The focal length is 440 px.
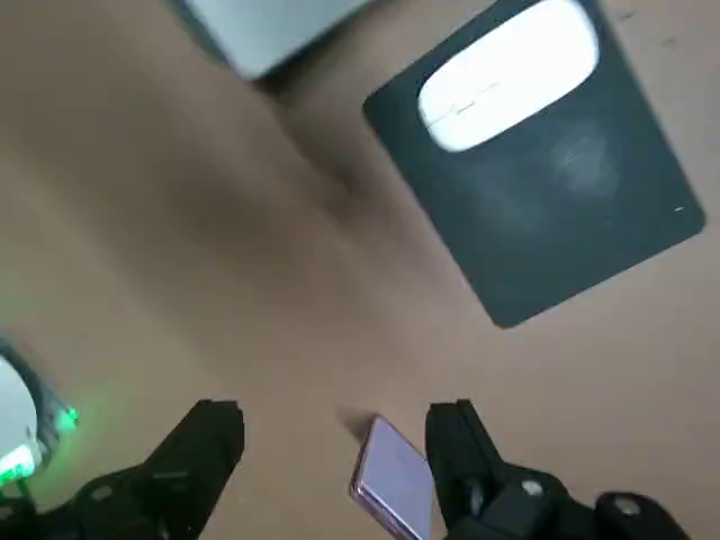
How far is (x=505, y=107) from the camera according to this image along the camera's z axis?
28.0cm

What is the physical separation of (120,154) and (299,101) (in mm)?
159

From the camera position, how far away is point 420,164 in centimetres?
32.1

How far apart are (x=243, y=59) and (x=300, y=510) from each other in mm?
412

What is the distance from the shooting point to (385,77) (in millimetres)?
308

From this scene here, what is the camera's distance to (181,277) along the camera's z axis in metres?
0.382

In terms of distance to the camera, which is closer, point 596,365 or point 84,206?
point 596,365

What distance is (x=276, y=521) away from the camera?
44.9 centimetres

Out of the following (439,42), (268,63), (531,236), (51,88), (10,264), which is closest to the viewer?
(268,63)

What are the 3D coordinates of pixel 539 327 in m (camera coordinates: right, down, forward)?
(0.140, 0.042, 0.344)

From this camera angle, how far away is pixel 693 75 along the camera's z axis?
0.280 metres

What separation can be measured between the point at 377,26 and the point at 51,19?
25.3 cm

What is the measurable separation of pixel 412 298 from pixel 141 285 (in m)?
0.243

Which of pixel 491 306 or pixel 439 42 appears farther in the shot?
pixel 491 306

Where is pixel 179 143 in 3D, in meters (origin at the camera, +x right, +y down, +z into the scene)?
(-0.147, -0.105, 0.346)

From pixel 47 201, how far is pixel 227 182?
0.566 ft

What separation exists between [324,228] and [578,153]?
0.634 feet

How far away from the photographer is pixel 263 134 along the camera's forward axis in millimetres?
333

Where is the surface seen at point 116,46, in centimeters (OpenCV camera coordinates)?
(-19.0, -17.5, 33.1)

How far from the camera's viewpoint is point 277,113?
0.327 metres

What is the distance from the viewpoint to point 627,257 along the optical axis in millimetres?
317

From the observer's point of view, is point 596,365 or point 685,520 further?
point 685,520

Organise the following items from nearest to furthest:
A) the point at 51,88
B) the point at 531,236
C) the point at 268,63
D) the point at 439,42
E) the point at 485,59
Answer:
the point at 268,63 < the point at 485,59 < the point at 439,42 < the point at 531,236 < the point at 51,88
